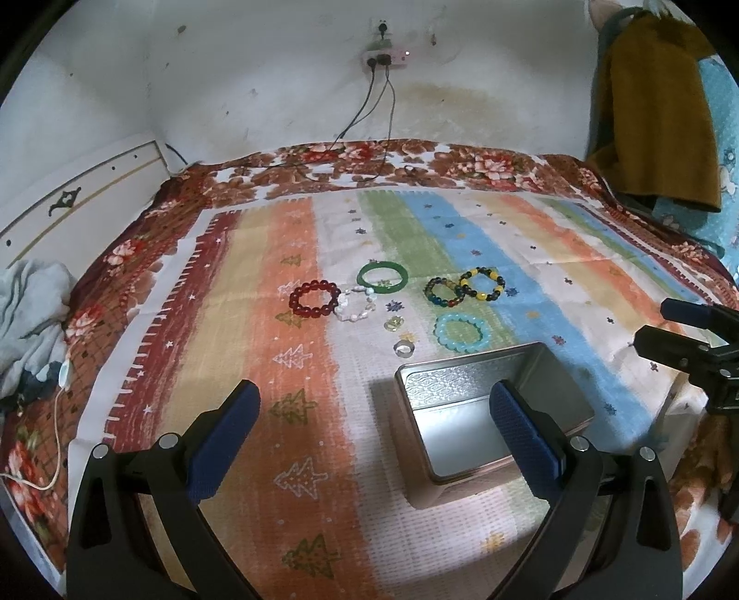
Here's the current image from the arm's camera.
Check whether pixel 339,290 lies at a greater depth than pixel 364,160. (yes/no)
No

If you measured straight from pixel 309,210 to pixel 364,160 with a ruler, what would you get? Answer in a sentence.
It's about 45.4 cm.

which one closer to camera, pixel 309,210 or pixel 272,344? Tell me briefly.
Closer: pixel 272,344

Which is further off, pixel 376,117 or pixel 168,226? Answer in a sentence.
Pixel 376,117 is deeper.

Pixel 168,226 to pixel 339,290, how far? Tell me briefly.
approx 54.5 cm

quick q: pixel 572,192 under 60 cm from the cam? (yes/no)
No

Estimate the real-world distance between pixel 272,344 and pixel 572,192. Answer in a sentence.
The distance is about 128.0 cm.

